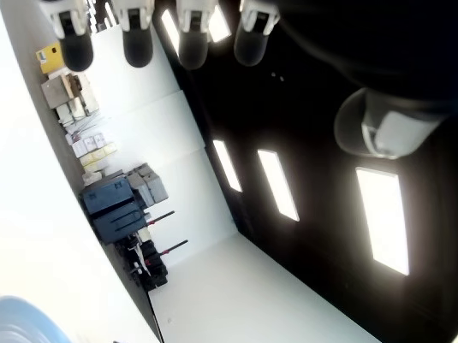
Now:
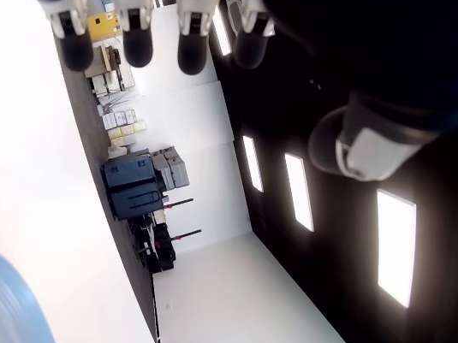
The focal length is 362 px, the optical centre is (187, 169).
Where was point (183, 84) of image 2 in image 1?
[146, 99]
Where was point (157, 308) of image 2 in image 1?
[158, 324]
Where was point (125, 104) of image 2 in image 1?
[92, 129]
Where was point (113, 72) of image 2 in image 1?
[76, 99]
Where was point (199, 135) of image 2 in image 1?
[170, 147]
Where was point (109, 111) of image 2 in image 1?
[77, 139]
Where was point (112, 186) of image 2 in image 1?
[93, 212]
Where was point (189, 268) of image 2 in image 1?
[183, 278]
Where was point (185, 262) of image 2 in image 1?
[177, 274]
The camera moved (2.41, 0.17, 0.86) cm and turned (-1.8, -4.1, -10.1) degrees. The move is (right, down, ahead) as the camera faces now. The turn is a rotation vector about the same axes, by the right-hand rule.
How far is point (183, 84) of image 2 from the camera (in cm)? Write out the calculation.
Same point in image 1: (146, 99)
Lens distortion: small
Without the rotation = (146, 99) rotated by (1.8, 4.1, 10.1) degrees = (186, 84)
Disparity in x = 186 - 183 = 3 px, too small to triangulate
Depth by eye ~ 806.9 cm
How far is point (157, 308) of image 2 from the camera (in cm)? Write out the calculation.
Same point in image 1: (158, 324)
Lens distortion: too large to triangulate
Depth by eye ~ 657.1 cm
